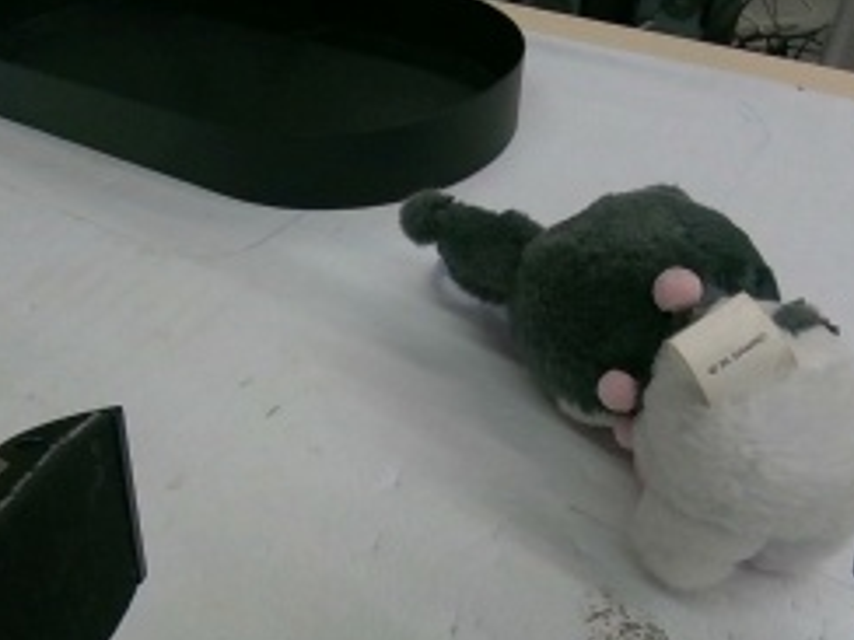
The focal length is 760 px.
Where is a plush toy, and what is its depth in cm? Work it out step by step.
Location: (568, 274)
Edge pixels: (508, 323), (663, 186)
Apparent size = √((663 − 508)² + (323 − 186)²) = 207 px
True size ≈ 5.1 cm
Depth = focal length × true size / apparent size = 760 × 5.1 / 207 = 18.7 cm
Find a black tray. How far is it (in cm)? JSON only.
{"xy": [306, 99], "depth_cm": 34.0}
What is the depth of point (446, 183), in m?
0.286
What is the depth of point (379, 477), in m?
0.192
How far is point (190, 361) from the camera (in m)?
0.224
